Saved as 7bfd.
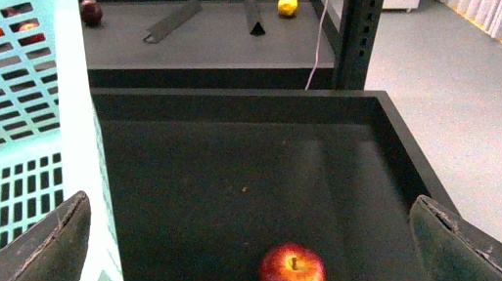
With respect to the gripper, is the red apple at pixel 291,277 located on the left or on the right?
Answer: right
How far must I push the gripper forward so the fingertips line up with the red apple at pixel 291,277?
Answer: around 9.2 inches
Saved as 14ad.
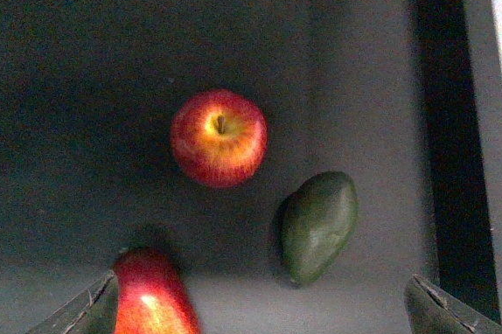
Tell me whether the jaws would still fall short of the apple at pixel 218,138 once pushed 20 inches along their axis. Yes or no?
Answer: no
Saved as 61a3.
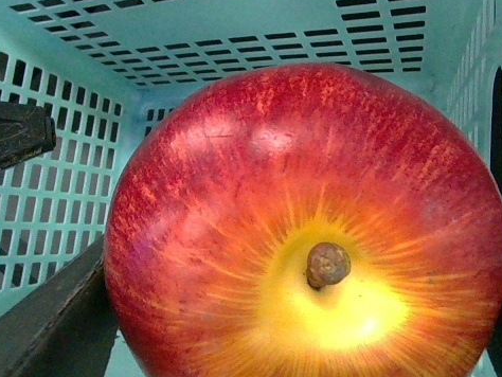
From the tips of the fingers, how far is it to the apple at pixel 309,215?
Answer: around 1.4 inches
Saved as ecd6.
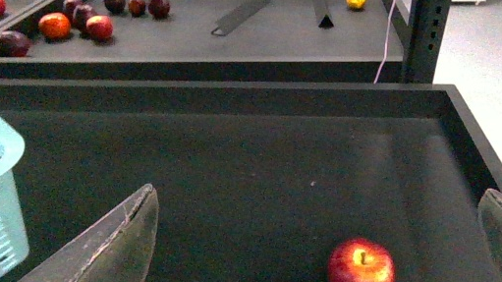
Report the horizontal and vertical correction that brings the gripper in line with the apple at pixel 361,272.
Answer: right by 3.2 inches, down by 12.9 inches
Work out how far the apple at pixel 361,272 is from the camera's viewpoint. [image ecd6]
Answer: around 18.3 inches
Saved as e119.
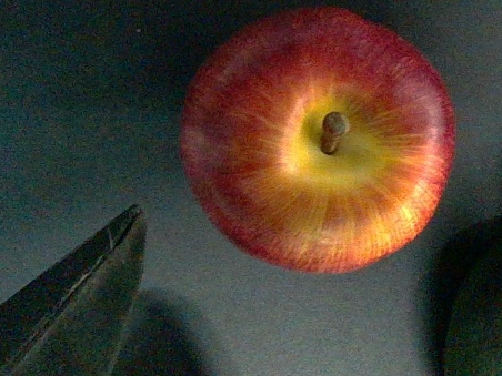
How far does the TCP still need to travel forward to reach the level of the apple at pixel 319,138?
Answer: around 0.7 inches
